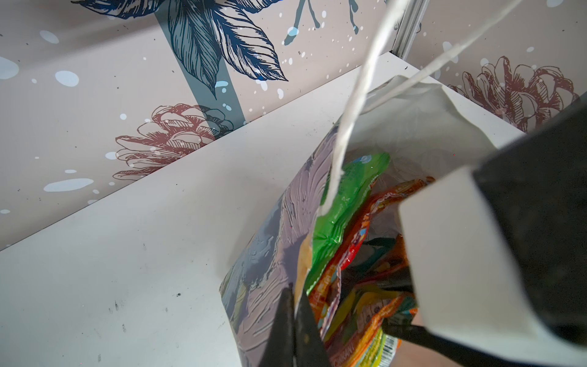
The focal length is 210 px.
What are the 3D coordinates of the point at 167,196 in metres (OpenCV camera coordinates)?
(-0.258, 0.034, 0.428)

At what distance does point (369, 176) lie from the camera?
175mm

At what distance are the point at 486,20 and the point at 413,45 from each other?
0.202 metres

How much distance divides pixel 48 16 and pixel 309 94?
477 mm

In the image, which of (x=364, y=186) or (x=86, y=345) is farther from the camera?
(x=86, y=345)

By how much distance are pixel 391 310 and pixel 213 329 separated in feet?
0.943

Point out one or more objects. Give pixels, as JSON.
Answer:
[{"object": "white cord handle", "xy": [348, 110]}]

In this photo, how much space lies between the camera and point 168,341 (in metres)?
0.306

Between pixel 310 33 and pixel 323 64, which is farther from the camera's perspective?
pixel 323 64

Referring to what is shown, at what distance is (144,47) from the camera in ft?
1.093

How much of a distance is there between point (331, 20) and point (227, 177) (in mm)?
433

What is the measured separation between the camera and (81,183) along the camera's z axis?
40.6 cm

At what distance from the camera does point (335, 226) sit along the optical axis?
15.0 cm

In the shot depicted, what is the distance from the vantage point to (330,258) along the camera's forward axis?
0.142 meters

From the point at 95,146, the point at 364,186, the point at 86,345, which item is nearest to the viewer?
the point at 364,186

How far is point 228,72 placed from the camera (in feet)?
1.437

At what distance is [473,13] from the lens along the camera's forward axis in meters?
0.508

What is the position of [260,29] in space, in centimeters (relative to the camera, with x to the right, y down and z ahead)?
(-6.6, -28.6, 42.0)
